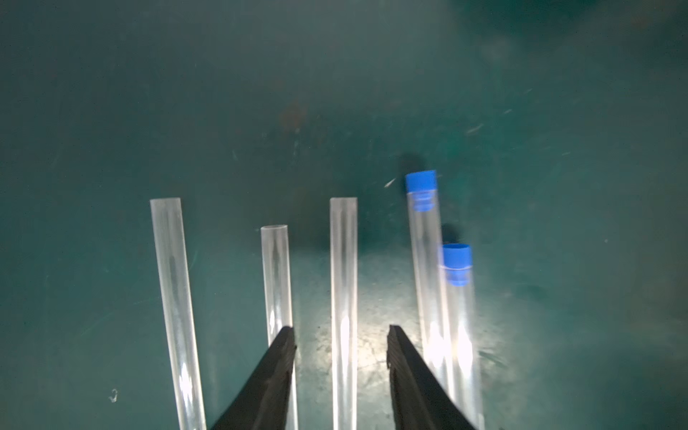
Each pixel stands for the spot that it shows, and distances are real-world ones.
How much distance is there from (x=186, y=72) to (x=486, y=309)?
22.4cm

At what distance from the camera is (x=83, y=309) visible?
6.23 inches

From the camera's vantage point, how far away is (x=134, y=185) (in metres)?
0.152

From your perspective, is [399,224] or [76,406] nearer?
[399,224]

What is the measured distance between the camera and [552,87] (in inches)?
5.21

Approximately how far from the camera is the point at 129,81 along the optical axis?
149 mm

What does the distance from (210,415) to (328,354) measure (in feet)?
0.289

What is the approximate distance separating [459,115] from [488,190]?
0.140 ft

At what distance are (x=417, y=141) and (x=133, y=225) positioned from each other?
18.3 cm

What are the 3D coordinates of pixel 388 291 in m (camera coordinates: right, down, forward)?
(0.028, 0.045, 0.144)

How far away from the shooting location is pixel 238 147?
146 mm

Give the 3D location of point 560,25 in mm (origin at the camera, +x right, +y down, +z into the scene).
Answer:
(119, -94, 130)

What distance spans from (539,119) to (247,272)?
189 millimetres

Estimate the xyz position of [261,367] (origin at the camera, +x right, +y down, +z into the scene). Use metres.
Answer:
(-0.024, 0.043, 0.071)

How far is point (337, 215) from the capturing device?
144 mm

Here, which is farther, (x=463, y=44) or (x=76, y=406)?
(x=76, y=406)

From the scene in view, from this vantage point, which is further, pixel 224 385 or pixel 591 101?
pixel 224 385

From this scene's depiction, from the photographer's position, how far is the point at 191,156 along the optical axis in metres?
0.148

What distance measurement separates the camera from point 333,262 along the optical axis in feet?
0.477

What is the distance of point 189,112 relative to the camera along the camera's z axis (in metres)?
0.147

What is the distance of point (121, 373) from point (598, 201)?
30.9cm
